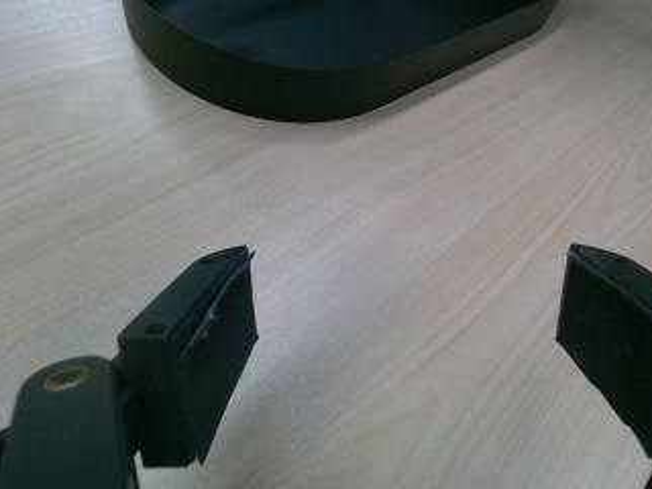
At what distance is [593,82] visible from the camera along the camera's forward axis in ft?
0.866

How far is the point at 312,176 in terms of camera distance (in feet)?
0.612

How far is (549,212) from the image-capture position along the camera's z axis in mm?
200

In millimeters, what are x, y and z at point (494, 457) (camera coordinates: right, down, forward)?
(55, 70, 140)

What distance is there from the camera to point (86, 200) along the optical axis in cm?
16.3

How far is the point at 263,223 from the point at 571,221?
0.143m

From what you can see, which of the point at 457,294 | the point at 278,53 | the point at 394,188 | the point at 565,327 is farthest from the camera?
the point at 278,53

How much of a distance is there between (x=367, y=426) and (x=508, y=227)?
0.108 metres

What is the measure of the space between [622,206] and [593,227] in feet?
0.088

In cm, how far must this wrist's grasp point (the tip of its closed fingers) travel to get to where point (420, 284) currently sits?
6.0

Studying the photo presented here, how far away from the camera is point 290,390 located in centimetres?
14.1

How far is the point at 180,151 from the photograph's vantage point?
18.1 cm

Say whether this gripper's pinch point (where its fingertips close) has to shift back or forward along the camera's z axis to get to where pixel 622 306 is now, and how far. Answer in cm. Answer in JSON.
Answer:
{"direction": "back", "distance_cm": 3.7}

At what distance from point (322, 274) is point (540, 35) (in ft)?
0.780

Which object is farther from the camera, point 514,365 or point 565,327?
point 514,365

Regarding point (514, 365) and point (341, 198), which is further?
point (341, 198)

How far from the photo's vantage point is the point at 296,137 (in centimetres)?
19.6

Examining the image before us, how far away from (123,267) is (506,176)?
0.554ft

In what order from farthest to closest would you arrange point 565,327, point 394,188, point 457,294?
point 394,188, point 457,294, point 565,327

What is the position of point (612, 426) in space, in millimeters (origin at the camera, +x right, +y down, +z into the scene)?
(104, 66, 151)

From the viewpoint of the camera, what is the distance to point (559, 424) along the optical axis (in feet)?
0.488

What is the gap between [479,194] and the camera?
0.649ft

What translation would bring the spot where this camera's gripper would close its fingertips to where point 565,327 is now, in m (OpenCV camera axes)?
(0.033, 0.012, -0.018)

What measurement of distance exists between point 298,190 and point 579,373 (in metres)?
0.131

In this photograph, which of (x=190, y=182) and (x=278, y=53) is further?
(x=278, y=53)

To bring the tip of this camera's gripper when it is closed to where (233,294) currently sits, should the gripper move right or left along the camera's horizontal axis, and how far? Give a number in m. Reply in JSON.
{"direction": "left", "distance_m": 0.038}

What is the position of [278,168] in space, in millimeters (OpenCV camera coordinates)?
(-19, -32, 185)
